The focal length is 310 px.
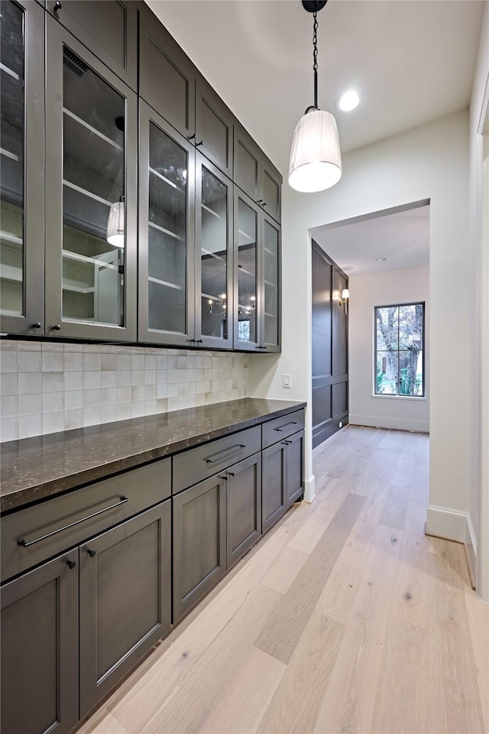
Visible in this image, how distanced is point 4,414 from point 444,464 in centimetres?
270

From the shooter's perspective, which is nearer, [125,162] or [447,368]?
[125,162]

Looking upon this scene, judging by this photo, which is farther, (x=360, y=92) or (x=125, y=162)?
(x=360, y=92)

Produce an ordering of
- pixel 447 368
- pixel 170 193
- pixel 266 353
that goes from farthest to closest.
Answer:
pixel 266 353 > pixel 447 368 > pixel 170 193

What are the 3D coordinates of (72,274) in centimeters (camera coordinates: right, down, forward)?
(-70, -38, 127)

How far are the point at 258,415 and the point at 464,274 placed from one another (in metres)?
1.75

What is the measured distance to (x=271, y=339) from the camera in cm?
281

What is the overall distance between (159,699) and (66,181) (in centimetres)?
202

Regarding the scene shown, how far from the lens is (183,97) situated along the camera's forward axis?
181 cm

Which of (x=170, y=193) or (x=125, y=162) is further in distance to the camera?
(x=170, y=193)

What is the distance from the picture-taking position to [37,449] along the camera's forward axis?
125cm

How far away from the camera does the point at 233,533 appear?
182cm

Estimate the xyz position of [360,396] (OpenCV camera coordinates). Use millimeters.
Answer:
(2261, 575, 6109)

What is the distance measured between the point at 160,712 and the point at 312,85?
3.26 metres

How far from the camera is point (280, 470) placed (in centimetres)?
238

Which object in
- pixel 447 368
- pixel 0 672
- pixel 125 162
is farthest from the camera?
pixel 447 368

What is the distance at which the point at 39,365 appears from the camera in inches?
57.8

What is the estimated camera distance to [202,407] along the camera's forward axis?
2477 mm

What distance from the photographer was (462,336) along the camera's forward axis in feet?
7.26

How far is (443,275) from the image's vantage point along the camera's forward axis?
89.7 inches

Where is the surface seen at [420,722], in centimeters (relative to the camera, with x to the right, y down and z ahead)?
(63, 127, 112)

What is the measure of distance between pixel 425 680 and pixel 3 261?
225 centimetres

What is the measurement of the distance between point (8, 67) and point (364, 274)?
5972 millimetres
